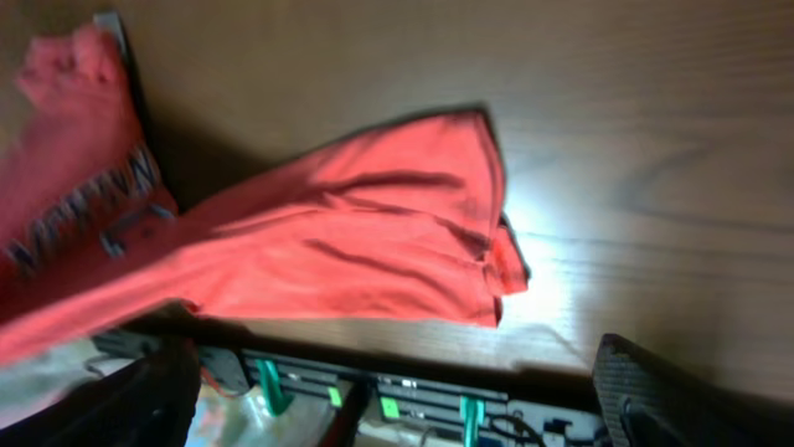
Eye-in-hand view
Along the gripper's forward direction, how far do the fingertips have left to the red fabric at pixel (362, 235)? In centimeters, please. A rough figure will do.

24 centimeters

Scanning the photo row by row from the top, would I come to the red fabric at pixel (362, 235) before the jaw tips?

yes

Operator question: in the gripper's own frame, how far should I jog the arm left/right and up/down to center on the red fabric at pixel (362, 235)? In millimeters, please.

28 millimeters left; 83 millimeters down

